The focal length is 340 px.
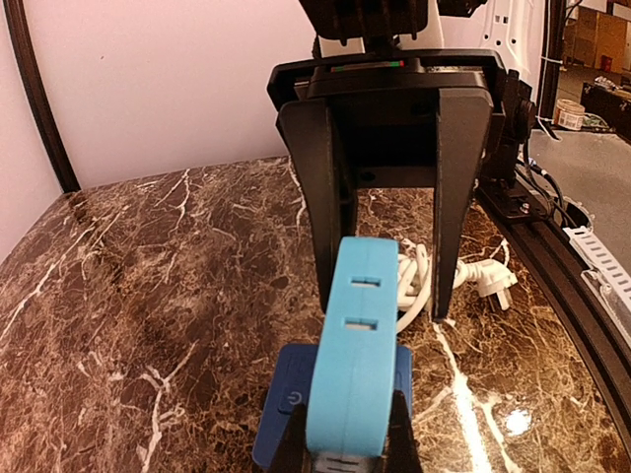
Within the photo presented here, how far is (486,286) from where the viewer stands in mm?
241

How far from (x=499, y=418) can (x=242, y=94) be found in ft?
1.887

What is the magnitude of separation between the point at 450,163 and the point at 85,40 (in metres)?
0.672

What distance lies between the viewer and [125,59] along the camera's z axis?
1.612ft

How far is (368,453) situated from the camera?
59 millimetres

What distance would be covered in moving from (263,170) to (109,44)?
15.10 inches

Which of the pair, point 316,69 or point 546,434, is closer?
point 316,69

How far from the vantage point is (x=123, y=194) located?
1.644 ft

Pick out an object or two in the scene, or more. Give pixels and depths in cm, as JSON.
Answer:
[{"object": "plug", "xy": [492, 280], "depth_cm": 24.0}]

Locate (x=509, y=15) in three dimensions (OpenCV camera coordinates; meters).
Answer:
(0.223, -0.246, 0.271)

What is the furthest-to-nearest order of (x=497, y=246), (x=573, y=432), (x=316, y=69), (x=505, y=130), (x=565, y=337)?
(x=505, y=130) > (x=497, y=246) > (x=565, y=337) > (x=573, y=432) > (x=316, y=69)

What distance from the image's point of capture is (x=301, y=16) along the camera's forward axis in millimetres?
469

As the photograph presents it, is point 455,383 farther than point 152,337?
No

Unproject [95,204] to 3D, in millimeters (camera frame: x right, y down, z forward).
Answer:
(-355, -56, 488)

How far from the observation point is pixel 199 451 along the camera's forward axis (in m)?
0.185

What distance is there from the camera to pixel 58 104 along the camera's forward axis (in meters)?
0.524

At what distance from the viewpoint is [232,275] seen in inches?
12.71

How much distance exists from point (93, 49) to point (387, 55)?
617 mm
